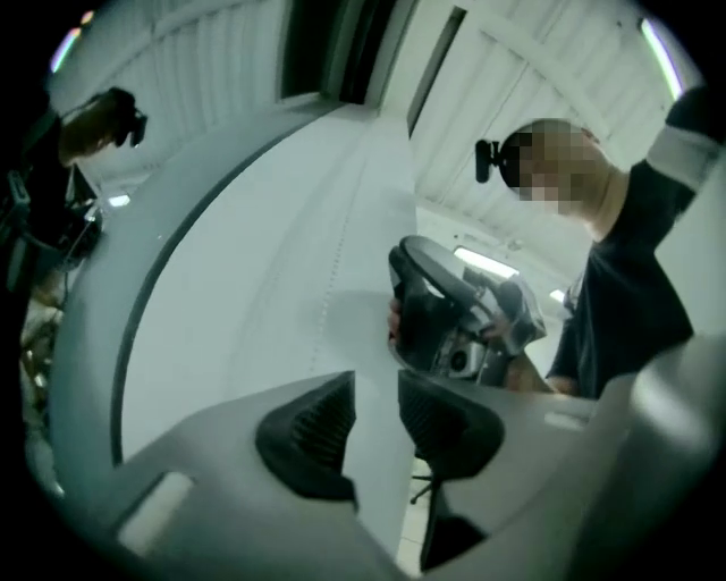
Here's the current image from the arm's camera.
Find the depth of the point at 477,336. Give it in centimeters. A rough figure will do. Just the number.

13

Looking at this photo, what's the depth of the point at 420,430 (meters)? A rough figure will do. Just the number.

0.08

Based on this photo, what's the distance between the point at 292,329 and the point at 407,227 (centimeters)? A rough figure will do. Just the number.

21

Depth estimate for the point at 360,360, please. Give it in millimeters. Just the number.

150

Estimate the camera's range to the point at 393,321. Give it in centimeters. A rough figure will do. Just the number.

17

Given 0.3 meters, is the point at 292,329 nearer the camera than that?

yes

